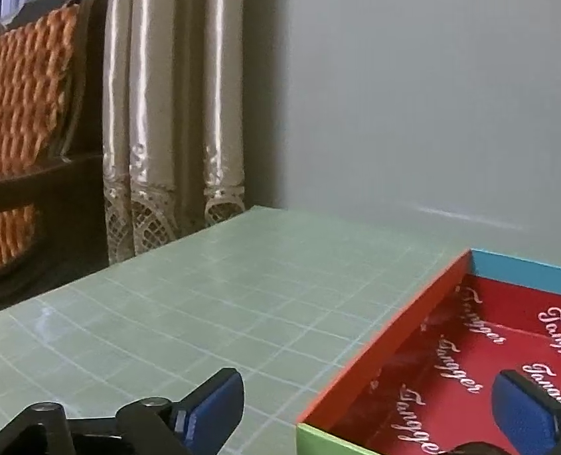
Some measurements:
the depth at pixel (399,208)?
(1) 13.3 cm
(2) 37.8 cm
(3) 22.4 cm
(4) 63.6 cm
(4)

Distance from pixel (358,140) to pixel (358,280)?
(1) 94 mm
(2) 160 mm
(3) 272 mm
(3)

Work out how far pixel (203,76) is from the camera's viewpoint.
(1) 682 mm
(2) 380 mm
(1)

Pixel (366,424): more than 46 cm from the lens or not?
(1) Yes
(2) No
(2)

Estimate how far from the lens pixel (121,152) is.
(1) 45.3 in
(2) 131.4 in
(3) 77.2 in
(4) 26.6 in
(4)

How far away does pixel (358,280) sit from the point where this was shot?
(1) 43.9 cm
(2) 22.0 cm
(1)

